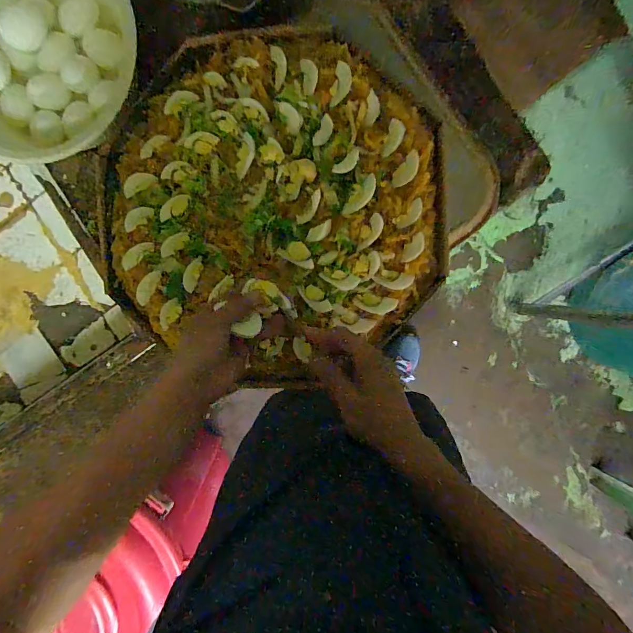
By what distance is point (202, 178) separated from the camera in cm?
45.5

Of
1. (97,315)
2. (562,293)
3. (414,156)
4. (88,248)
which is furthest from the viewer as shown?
(562,293)

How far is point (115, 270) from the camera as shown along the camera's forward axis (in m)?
0.462

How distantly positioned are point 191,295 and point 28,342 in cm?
40.4

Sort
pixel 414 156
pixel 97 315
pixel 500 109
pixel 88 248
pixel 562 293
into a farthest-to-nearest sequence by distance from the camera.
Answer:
pixel 562 293 → pixel 97 315 → pixel 88 248 → pixel 500 109 → pixel 414 156

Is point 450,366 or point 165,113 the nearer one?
point 165,113

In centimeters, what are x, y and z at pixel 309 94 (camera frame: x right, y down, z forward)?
(-0.8, -24.9, 43.6)

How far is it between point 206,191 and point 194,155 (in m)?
0.043

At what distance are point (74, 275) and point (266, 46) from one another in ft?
1.527

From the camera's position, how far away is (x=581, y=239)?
46.67 inches

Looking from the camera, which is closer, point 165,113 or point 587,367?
point 165,113

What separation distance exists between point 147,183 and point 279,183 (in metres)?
0.159

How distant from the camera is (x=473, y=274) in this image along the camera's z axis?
1.253 meters

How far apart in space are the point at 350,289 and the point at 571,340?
43.18 inches

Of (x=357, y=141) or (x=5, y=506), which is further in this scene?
(x=5, y=506)

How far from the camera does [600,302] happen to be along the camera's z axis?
1.175 m

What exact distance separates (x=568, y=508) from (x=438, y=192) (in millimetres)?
1262

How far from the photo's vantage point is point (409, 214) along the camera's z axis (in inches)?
17.23

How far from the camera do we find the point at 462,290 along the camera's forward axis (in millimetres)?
1257

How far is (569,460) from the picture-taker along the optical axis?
1.232 m

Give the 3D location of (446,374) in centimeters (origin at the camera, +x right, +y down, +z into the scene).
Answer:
(41.3, 18.4, 125.4)

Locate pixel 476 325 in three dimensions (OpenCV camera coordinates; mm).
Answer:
(507, 27, 1255)

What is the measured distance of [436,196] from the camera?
447 mm
